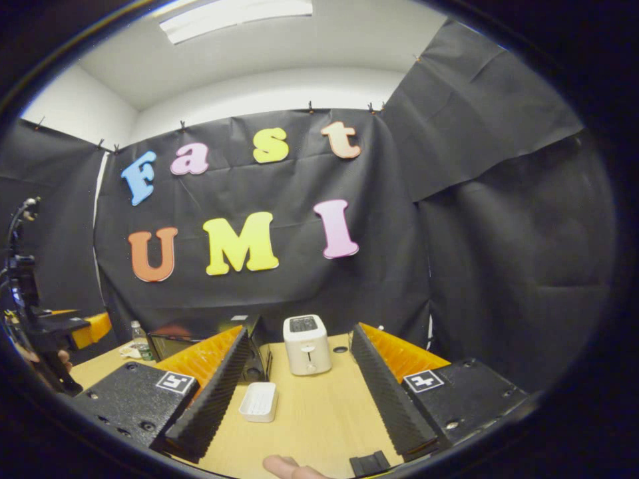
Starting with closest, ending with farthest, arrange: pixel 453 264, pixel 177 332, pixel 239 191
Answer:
pixel 177 332, pixel 453 264, pixel 239 191

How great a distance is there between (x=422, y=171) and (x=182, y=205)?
1220 millimetres

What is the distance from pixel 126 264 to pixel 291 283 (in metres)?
0.930

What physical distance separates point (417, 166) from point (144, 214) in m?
1.449

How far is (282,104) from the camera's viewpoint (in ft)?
3.645

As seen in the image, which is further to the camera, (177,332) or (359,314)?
(359,314)

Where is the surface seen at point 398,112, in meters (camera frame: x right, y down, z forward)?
(0.466, -0.796, 0.924)

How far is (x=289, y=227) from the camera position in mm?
995

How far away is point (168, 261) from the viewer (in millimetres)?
861

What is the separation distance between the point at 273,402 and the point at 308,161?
1.138 m

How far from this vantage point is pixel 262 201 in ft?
3.306

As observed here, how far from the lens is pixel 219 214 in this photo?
965 millimetres

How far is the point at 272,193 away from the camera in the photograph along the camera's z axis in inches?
40.10

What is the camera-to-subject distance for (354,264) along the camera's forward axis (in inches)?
38.95

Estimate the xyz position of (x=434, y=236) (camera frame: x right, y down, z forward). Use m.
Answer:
(0.562, -0.019, 0.927)

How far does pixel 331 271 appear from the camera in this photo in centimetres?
97.2

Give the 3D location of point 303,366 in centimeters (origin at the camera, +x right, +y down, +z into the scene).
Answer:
(-3.5, 42.7, 52.6)

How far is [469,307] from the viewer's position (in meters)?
0.694

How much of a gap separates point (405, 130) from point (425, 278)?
2.892ft

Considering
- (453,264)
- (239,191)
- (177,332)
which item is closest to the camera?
(177,332)

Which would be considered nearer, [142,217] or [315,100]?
[142,217]

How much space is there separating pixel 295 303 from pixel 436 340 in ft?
2.651

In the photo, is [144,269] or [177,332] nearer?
[177,332]
